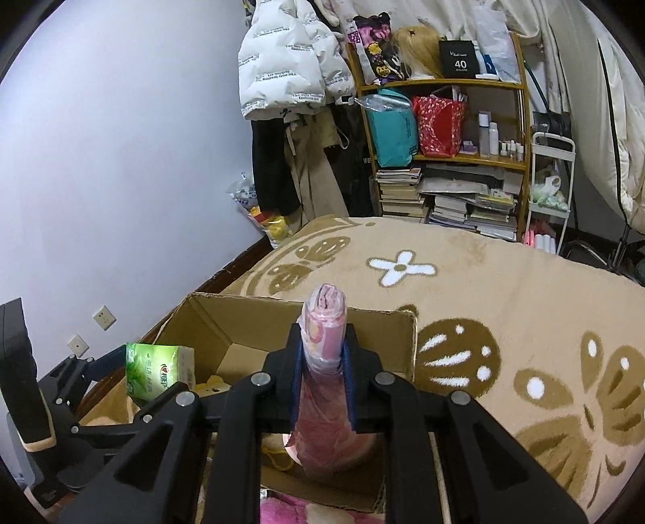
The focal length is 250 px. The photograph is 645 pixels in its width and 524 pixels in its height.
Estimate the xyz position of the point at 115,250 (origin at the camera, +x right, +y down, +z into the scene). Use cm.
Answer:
(-87.4, -7.0, 78.7)

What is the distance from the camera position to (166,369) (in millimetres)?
161

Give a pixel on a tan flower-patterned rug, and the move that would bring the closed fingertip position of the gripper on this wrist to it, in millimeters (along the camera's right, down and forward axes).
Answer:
[504,306], offset (250, 18, 142)

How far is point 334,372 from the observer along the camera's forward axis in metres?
0.098

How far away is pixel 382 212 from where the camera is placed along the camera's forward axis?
1142 millimetres

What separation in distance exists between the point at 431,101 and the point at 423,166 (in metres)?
0.297

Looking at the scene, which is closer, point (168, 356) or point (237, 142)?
point (168, 356)

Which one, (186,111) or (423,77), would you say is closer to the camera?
(423,77)

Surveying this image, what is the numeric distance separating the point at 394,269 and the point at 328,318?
0.310 meters

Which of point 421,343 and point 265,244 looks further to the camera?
point 265,244

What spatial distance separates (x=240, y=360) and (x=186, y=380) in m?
0.137

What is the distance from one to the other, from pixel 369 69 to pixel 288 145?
1.590 ft

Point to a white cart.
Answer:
[550,190]

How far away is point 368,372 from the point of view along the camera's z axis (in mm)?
80

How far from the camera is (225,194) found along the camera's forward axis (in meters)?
1.142

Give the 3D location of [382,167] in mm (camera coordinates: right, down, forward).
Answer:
(269, -441, 1019)

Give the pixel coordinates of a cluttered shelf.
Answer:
(444,161)

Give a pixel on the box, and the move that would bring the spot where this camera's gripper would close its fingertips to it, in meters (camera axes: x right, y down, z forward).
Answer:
(242, 323), offset (-0.092, 0.027, 0.140)

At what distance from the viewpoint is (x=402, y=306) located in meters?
0.321

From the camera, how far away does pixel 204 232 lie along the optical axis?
43.79 inches

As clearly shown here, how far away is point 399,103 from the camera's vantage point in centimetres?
78.1
